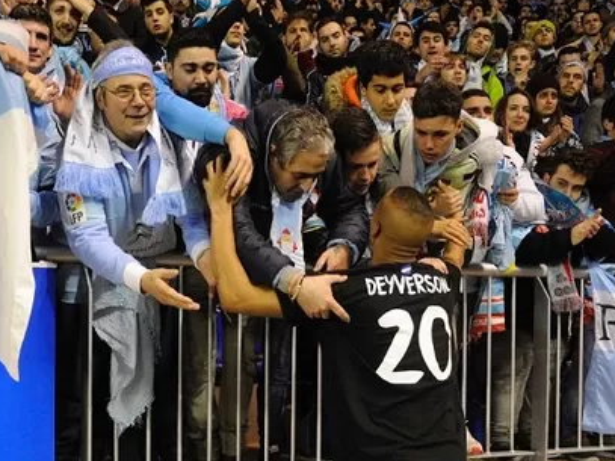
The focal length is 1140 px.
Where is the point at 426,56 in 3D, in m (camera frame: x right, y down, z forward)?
(1.01, -1.48, 9.79)

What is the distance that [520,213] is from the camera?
22.2ft

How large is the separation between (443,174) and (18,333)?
2453 millimetres

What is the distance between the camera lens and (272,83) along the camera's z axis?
7.29 meters

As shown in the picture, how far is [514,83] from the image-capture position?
11.1 m

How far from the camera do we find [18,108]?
4596 mm

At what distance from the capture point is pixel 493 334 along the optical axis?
261 inches

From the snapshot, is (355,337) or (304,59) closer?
(355,337)

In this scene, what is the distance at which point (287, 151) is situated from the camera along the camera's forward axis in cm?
488

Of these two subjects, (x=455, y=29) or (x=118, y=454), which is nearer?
(x=118, y=454)

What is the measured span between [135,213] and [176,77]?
874mm

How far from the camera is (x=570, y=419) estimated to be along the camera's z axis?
23.2ft

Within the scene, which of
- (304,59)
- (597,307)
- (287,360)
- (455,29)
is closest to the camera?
(287,360)

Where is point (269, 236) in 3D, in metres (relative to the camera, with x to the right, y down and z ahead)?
(-0.17, 0.03, 5.13)

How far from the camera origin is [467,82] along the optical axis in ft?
34.7

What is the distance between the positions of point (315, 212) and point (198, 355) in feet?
2.95

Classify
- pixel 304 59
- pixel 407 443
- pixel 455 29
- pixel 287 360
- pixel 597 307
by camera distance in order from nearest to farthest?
pixel 407 443 < pixel 287 360 < pixel 597 307 < pixel 304 59 < pixel 455 29

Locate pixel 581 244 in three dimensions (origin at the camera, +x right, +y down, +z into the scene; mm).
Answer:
(1619, 81, 6847)

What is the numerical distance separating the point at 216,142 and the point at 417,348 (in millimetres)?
1234

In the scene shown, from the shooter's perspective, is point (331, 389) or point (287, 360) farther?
point (287, 360)

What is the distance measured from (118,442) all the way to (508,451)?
8.16 ft

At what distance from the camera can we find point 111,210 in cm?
493

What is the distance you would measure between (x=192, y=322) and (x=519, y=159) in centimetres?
253
